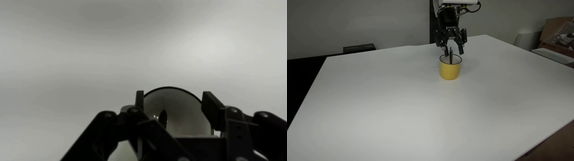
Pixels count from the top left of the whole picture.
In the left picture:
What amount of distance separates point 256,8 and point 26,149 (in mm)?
498

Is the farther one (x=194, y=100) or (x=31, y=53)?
(x=31, y=53)

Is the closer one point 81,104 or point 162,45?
point 81,104

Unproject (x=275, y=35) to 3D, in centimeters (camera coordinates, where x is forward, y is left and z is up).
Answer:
(32.9, -26.2, 9.1)

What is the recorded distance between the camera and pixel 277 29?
335mm

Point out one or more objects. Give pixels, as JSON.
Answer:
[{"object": "pen", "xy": [162, 117]}]

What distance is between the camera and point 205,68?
298 millimetres

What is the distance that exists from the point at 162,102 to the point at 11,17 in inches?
13.24

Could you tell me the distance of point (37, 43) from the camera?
11.84 inches

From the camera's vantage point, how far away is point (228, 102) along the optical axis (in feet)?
0.910

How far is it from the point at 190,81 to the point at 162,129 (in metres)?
0.208

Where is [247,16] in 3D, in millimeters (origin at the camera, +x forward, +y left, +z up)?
(343, -216, 136)

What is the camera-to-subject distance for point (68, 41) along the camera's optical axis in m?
0.305

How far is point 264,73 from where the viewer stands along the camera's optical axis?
0.984ft

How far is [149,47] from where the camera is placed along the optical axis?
0.307m

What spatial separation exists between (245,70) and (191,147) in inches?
10.68

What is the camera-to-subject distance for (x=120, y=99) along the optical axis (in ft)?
0.888
